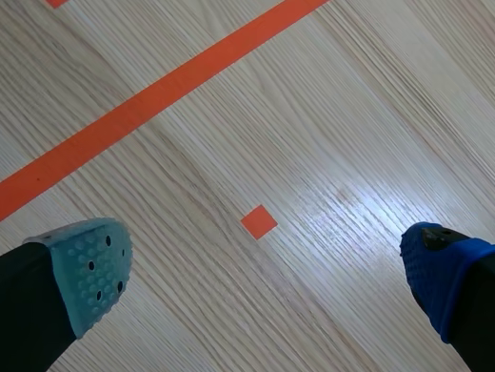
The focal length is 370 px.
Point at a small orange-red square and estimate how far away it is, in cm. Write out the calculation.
Position in the image: (258, 221)
Opposite edges: (248, 230), (269, 213)
Span in the image = sqrt((269 - 248)^2 + (230 - 213)^2) = 27 px
Physical span ≈ 2.0 cm
Distance = focal length * physical span / span in the image = 370 * 2.0 / 27 = 27.4 cm
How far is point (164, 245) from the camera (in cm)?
25.2
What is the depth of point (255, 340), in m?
0.26
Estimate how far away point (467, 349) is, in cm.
9.2
